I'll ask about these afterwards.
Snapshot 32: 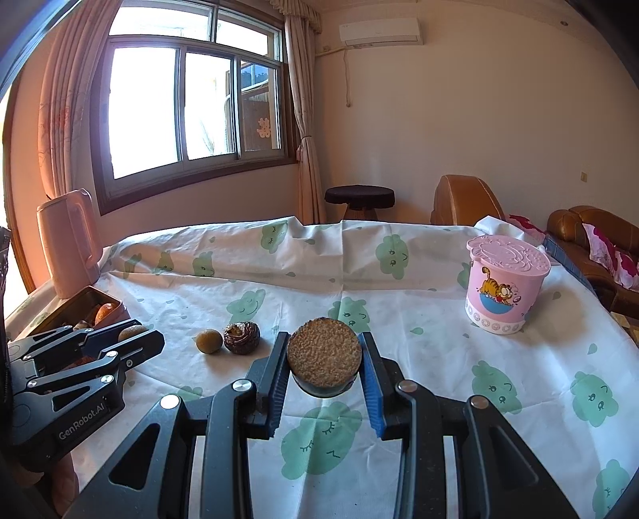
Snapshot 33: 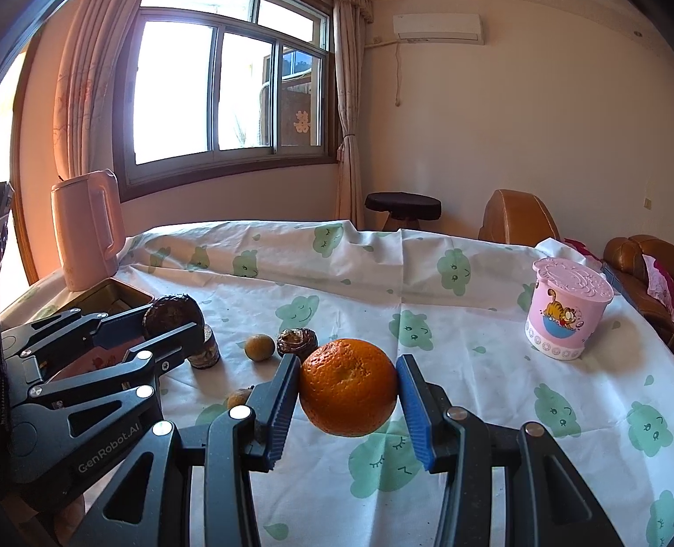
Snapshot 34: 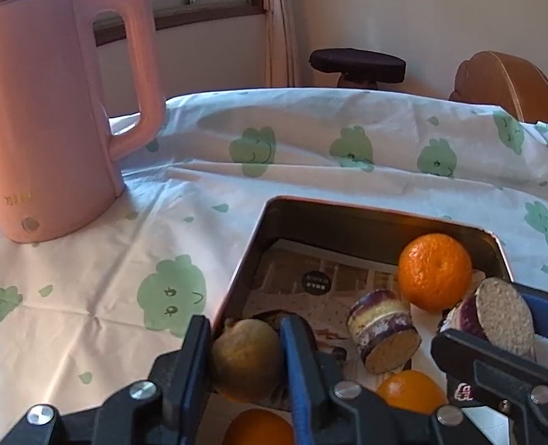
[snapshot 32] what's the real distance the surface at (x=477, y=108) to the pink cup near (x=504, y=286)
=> 2.336 metres
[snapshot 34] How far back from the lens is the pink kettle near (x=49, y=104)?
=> 0.208 metres
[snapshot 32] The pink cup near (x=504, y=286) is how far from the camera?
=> 0.190 metres
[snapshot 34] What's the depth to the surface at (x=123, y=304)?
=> 0.193 metres
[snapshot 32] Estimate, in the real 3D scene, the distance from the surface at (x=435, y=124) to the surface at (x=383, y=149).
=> 0.574 metres
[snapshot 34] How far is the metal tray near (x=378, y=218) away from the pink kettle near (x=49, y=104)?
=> 0.249 metres
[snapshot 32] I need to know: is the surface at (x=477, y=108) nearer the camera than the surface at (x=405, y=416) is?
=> no
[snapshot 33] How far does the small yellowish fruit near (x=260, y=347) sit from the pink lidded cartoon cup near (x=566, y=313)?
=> 0.291 metres
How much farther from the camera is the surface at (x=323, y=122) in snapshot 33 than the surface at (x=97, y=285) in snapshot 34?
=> 1.841 metres
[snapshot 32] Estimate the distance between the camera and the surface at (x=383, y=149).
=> 2.084 metres
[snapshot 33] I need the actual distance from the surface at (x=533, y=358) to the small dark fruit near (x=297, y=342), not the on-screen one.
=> 0.236 metres
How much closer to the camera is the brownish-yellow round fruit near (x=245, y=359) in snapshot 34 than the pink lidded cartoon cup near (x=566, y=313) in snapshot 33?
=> 0.092 metres
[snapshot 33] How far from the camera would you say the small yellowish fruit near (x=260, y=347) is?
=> 0.222 metres
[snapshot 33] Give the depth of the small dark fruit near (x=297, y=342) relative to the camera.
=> 0.224 metres
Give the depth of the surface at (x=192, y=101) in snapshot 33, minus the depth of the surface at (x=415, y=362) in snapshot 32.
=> 0.930 metres
